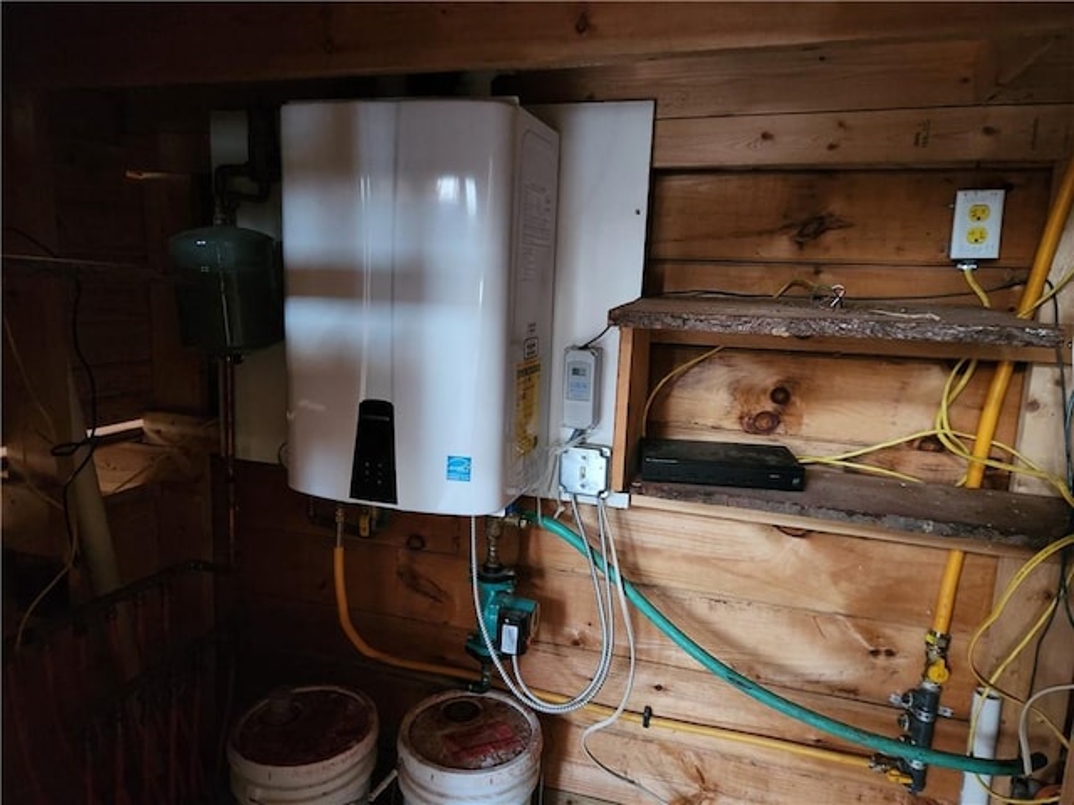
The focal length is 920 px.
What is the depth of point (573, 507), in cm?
168.2
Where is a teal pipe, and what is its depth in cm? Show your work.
Position in the image: (777, 700)
Edge pixels: (522, 515), (1019, 773)
Size in pixels = √((1019 - 522)² + (773 - 515)²) = 560 px
True size ≈ 95.5 cm
Distance from the camera = focal length × true size / size in pixels = 920 × 95.5 / 560 = 156.9 cm
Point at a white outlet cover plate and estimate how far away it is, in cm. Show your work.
Position in the image: (977, 223)
Edge pixels: (970, 259), (984, 190)
Size in pixels = √((984 - 970)² + (259 - 190)²) = 70 px
True size ≈ 11.3 cm
Distance from the camera = focal length × true size / size in pixels = 920 × 11.3 / 70 = 148.5 cm
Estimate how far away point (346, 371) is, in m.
1.51
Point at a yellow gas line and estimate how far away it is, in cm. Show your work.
Position in the image: (589, 706)
Edge pixels: (338, 611), (871, 767)
Size in pixels = √((871 - 338)² + (767 - 611)²) = 555 px
True size ≈ 113.0 cm
Distance from the camera = focal length × true size / size in pixels = 920 × 113.0 / 555 = 187.3 cm
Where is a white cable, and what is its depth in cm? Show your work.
Position in the image: (604, 638)
Edge pixels: (568, 711), (576, 500)
Size in pixels = √((576 - 568)² + (711 - 500)²) = 211 px
True size ≈ 38.8 cm
Distance from the camera = focal length × true size / size in pixels = 920 × 38.8 / 211 = 169.2 cm
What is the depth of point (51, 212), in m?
1.66
